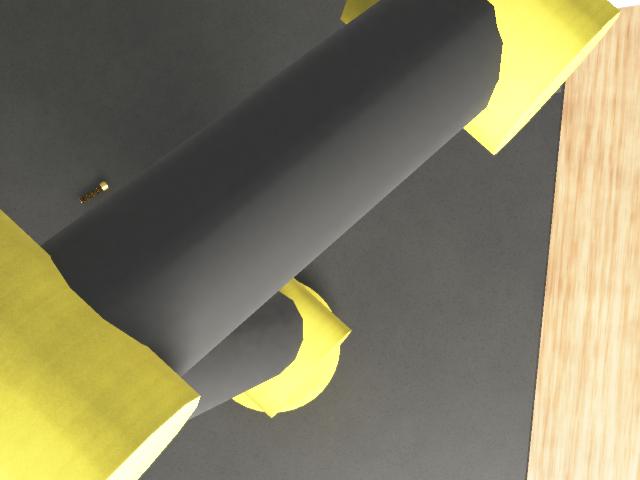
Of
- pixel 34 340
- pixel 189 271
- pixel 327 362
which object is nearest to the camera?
pixel 34 340

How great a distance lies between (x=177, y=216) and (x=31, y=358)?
8.7 centimetres

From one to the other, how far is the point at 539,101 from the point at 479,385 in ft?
2.078

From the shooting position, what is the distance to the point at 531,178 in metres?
1.291

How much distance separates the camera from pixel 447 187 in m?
1.290

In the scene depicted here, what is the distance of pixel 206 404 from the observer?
0.712 m

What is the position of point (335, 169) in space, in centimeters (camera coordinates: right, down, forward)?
(0.6, -2.7, 55.3)

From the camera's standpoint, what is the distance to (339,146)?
55.7cm

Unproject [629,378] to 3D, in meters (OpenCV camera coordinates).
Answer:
(0.429, 0.192, 1.970)

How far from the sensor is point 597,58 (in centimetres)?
203.3

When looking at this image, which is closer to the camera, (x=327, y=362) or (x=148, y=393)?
(x=148, y=393)

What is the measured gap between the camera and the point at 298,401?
1230 millimetres

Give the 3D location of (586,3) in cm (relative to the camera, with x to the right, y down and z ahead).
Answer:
(12.0, -10.7, 64.2)

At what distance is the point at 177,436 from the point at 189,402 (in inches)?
31.83

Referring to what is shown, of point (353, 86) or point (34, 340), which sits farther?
point (353, 86)

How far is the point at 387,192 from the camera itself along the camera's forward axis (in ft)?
1.948

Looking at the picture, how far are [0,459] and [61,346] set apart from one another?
0.040 metres

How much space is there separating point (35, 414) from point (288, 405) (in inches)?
31.52

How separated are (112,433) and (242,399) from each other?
2.605 feet

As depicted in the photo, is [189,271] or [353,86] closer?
[189,271]

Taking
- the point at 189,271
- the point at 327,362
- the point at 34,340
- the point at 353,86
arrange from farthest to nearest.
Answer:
the point at 327,362
the point at 353,86
the point at 189,271
the point at 34,340

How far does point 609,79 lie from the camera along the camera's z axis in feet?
6.654

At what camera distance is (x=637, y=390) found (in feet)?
6.456
